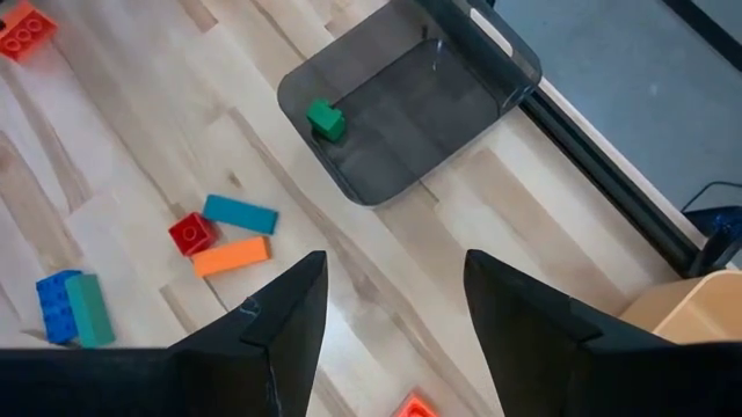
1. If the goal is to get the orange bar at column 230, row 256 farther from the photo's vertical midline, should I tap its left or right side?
right
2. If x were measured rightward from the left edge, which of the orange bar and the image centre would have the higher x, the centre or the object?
the centre
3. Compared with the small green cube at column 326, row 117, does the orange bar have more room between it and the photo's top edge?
yes
